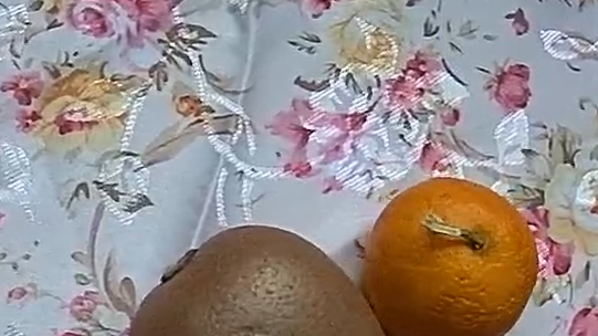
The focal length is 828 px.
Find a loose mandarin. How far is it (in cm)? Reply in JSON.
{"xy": [447, 264], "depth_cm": 17.9}
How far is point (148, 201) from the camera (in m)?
0.21
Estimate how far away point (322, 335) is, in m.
0.15
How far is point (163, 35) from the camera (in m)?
0.22
